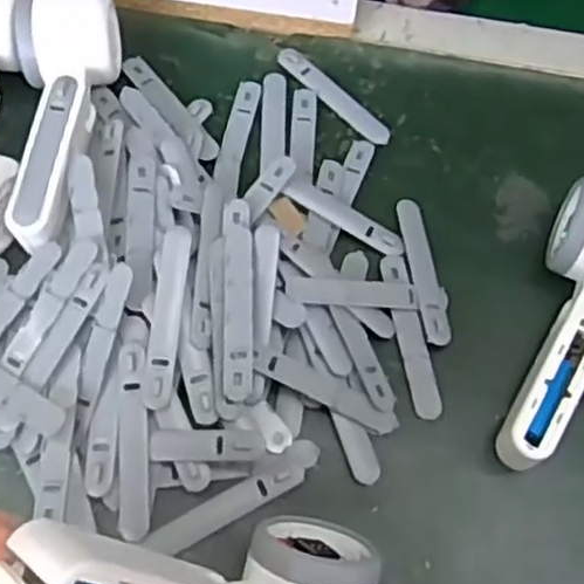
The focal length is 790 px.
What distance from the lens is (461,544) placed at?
0.406 m

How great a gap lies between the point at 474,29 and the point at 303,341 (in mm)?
262

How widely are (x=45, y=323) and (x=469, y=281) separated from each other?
0.237 m

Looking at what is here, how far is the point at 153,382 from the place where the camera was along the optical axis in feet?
1.354

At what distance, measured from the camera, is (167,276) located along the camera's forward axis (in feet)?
1.405

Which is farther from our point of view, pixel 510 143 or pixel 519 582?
pixel 510 143

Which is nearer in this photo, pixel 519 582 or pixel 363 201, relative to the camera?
pixel 519 582

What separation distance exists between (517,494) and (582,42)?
12.29 inches

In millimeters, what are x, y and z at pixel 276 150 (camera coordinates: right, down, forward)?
(-10, -89, 490)

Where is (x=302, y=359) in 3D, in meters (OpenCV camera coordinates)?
(0.006, 0.037, 0.439)

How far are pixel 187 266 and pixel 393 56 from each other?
215 millimetres

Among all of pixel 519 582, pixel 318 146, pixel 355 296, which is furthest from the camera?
pixel 318 146

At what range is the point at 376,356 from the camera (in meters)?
0.436

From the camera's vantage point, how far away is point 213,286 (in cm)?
42.5

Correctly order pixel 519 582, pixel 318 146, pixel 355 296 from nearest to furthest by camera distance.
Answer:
pixel 519 582 → pixel 355 296 → pixel 318 146

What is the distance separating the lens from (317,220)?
0.464 metres

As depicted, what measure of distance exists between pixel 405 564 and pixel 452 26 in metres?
0.353

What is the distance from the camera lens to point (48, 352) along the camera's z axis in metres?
0.421

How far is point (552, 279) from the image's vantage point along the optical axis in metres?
0.456

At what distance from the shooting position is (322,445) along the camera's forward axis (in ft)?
1.391

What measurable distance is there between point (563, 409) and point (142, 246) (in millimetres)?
238

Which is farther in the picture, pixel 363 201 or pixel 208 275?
pixel 363 201

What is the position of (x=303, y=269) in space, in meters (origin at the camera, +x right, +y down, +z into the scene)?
(0.007, -0.013, 0.442)
